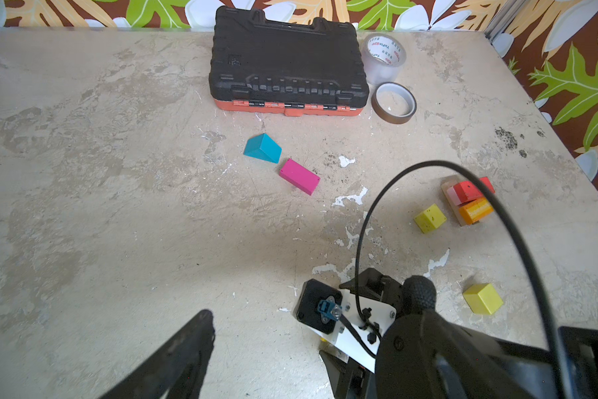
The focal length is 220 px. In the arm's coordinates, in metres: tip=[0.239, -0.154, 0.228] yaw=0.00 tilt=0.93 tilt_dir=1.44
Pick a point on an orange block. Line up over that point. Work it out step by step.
Orange block: pixel (475, 209)
Spot straight below the gripper: (285, 318)
Gap right in the picture: about 0.301 m
Gap up in the picture: about 0.146 m
Picture right, in the arm's axes = (cos(yaw), sin(yaw)) = (cos(0.00), sin(0.00)) = (1.000, 0.000)
Picture up, in the arm's axes = (-sin(yaw), cos(yaw)) = (0.000, 1.000)
Move = gap right * picture right + gap up * picture up = 0.301 * (1.000, 0.000) + 0.146 * (0.000, 1.000) = (0.301, 0.146) m
Goal = tip + move = (0.239, -0.154) + (0.301, 0.146) = (0.540, -0.008) m
Distance to move = sqrt(0.301^2 + 0.146^2) = 0.335 m
Lined up before the move (within 0.02 m)? 0.335 >= 0.02, so no
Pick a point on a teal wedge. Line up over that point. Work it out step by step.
Teal wedge: pixel (262, 148)
Spot straight below the gripper: (285, 318)
Gap right in the picture: about -0.049 m
Gap up in the picture: about 0.220 m
Picture right, in the arm's axes = (cos(yaw), sin(yaw)) = (cos(0.00), sin(0.00)) = (1.000, 0.000)
Picture up, in the arm's axes = (-sin(yaw), cos(yaw)) = (0.000, 1.000)
Move = gap right * picture right + gap up * picture up = -0.049 * (1.000, 0.000) + 0.220 * (0.000, 1.000) = (-0.049, 0.220) m
Goal = tip + move = (0.239, -0.154) + (-0.049, 0.220) = (0.190, 0.066) m
Distance to move = sqrt((-0.049)^2 + 0.220^2) = 0.225 m
Lined up before the move (within 0.02 m)? 0.225 >= 0.02, so no
